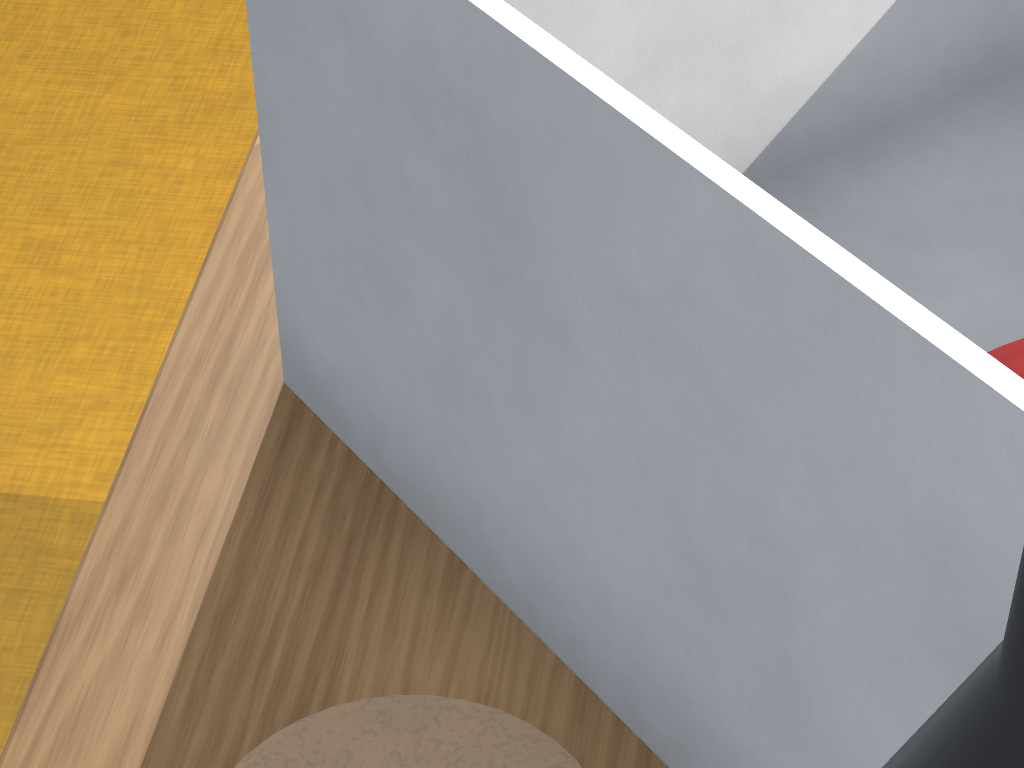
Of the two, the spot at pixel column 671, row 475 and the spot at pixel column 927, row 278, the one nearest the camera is the spot at pixel column 671, row 475.
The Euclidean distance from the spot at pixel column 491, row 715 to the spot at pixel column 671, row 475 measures 95 mm.
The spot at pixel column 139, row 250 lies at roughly 2297 mm from the camera.
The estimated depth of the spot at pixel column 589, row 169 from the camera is 498 mm.
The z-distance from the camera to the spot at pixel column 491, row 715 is 583 mm.
